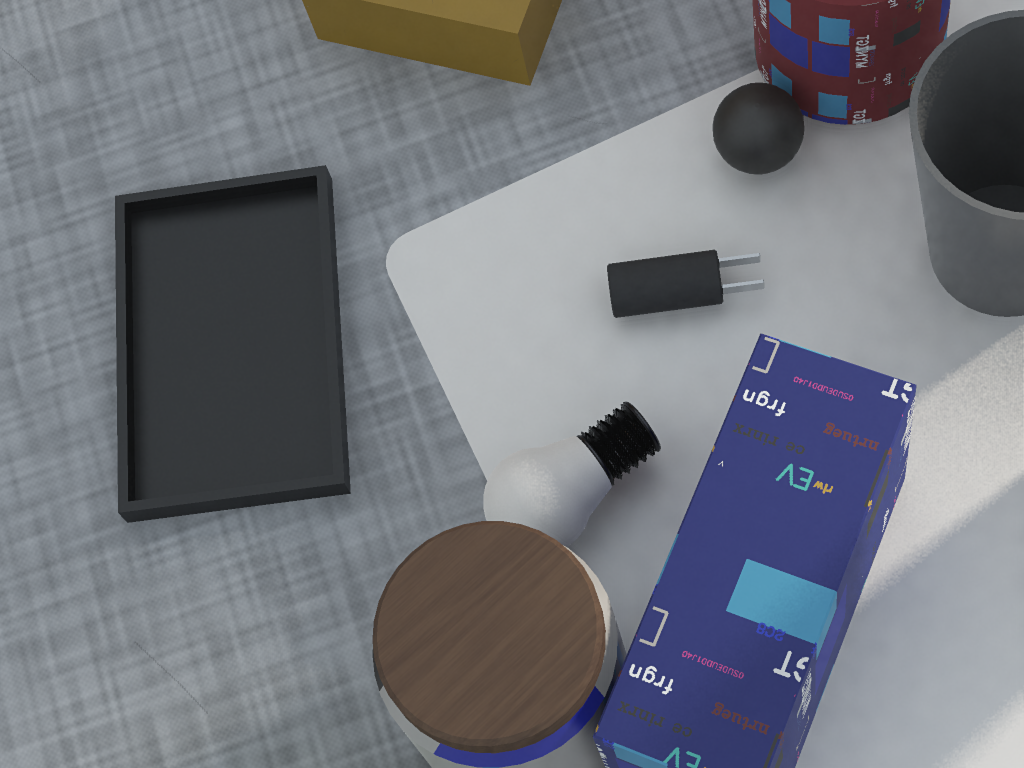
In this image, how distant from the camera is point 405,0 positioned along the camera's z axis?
0.91 metres

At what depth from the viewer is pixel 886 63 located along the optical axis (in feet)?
2.79

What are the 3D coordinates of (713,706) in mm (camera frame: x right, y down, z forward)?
(70, 112, 706)

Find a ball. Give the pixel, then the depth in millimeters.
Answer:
[758,128], 865 millimeters

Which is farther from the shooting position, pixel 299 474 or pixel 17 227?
pixel 17 227

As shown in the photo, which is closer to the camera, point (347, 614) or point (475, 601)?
point (475, 601)

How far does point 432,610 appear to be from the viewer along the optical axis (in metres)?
0.72

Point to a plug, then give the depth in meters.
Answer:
(673, 282), 0.860 meters

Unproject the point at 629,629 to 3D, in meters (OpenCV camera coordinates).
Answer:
(0.048, 0.100, 0.826)

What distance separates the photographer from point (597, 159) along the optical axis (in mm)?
912

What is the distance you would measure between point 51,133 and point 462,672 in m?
0.39

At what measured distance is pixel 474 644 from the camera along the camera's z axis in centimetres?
71.5

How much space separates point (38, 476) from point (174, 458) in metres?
0.06

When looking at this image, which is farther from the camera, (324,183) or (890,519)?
(324,183)

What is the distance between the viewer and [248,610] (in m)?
0.85

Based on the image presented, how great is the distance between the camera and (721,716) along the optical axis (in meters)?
0.70

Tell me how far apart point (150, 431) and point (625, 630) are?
227 mm

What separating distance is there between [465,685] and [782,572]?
11.9 cm

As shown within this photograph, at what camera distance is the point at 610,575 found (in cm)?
83.6
